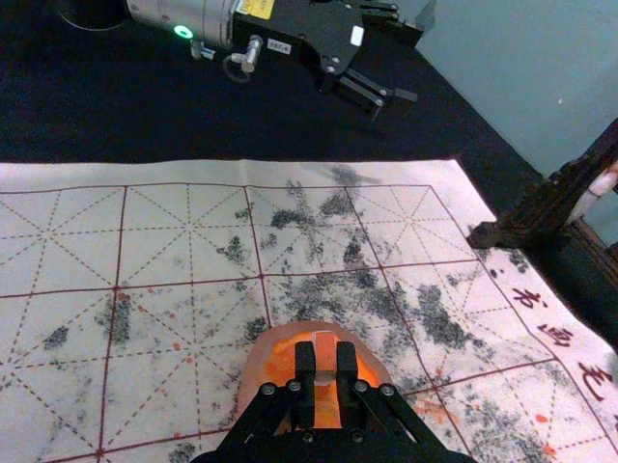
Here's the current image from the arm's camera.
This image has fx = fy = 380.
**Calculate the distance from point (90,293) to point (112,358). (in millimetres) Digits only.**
50

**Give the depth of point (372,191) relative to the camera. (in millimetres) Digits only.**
373

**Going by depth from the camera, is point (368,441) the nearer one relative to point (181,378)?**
yes

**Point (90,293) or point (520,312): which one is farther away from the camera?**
point (520,312)

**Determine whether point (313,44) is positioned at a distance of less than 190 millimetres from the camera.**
no

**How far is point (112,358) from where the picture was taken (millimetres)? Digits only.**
221

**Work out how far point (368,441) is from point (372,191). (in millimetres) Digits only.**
295

